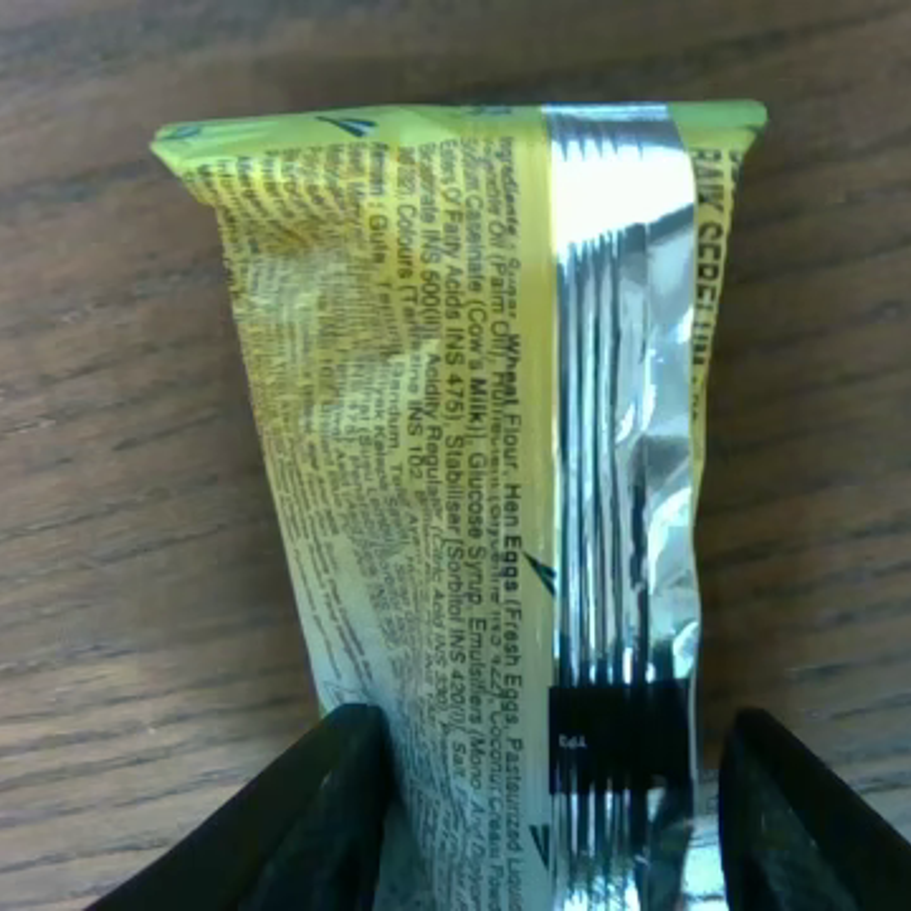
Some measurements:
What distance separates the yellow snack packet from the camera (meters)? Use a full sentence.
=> The scene depth at the yellow snack packet is 0.074 m.
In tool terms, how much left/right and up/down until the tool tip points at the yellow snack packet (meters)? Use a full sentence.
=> Aiming the tool tip at the yellow snack packet without moving forward requires 0.005 m to the left and 0.056 m up.
